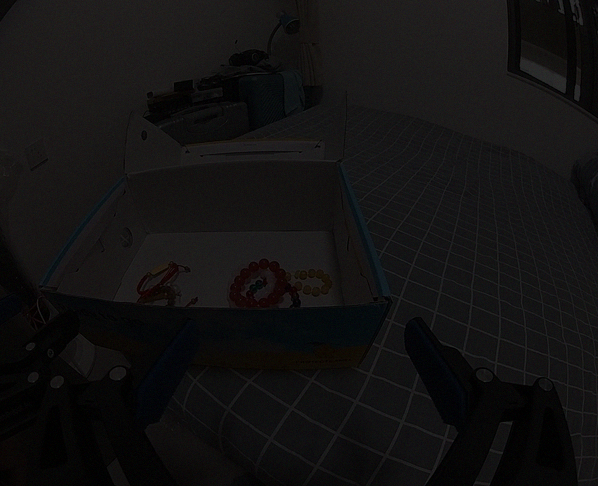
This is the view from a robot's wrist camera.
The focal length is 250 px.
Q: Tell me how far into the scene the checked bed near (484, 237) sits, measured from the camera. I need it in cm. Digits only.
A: 41.6
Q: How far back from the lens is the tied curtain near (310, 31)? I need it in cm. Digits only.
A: 97.8
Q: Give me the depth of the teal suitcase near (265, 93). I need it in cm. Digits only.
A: 100.1
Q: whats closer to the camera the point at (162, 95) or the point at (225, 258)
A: point at (225, 258)
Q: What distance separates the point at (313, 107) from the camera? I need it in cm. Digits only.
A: 120.4
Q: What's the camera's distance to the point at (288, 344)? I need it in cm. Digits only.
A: 19.5
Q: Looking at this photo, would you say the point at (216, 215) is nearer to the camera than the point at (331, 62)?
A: Yes.
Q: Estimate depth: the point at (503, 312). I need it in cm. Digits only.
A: 26.3
